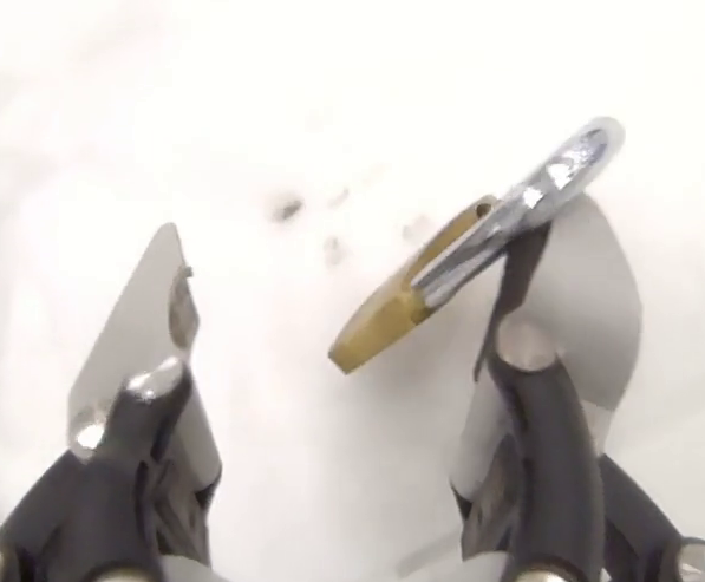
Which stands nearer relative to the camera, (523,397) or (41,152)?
(523,397)

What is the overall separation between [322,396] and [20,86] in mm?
251

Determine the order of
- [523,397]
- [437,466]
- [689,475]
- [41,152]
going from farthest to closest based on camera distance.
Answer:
1. [41,152]
2. [437,466]
3. [689,475]
4. [523,397]

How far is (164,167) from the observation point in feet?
0.745

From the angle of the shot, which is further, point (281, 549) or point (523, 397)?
point (281, 549)

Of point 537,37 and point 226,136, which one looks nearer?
point 537,37

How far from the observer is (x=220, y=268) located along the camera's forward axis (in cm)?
20.2

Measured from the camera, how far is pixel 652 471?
0.442 feet

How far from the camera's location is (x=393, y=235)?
0.571 feet

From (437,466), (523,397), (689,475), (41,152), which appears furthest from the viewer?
(41,152)

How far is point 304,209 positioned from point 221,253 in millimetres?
36

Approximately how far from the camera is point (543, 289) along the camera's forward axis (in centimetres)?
8.0

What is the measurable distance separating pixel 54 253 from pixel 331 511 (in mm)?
167

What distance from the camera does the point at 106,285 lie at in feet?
0.743

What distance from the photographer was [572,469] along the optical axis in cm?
7.0

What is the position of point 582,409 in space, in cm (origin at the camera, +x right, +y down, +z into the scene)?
(3.0, 1.5, 7.6)

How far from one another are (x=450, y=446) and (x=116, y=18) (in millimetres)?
254

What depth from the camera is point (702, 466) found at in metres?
0.130

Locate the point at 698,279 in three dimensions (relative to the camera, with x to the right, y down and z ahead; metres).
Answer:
(0.084, -0.003, 0.137)

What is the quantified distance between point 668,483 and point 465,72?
0.128 meters

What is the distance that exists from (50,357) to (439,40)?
195mm

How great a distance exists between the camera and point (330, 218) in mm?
186

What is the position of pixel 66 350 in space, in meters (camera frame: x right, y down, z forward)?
(-0.115, 0.023, 0.230)
